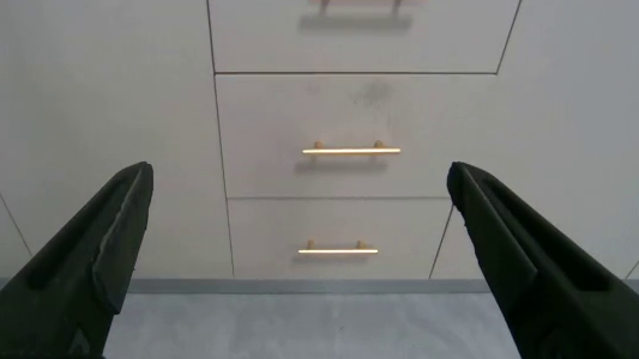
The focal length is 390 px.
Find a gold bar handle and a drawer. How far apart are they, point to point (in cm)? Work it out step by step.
Gold bar handle: at (380, 148), depth: about 64.0 cm
Drawer: at (282, 32), depth: about 53.4 cm
Offset in the image plane: about 22.1 cm
Depth offset = 64.0 - 53.4 = 10.6 cm
Total distance = sqrt(offset in the image plane^2 + depth offset^2) = sqrt(22.1^2 + 10.6^2) = 24.5 cm
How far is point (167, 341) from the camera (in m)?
0.80
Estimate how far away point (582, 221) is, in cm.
74.6
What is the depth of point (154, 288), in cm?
88.2
